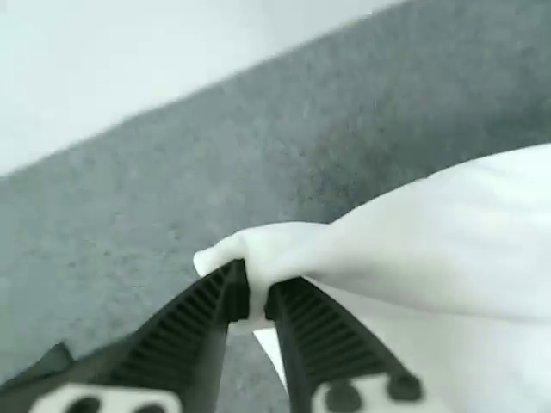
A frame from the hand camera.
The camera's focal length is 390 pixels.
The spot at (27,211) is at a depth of 387 mm.
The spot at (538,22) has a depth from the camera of 330 mm.
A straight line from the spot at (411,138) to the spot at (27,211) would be 371 mm long.
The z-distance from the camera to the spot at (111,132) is 392 mm.
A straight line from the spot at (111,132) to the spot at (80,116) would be 32 mm long.
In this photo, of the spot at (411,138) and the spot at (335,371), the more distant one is the spot at (411,138).
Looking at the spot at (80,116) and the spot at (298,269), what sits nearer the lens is the spot at (298,269).
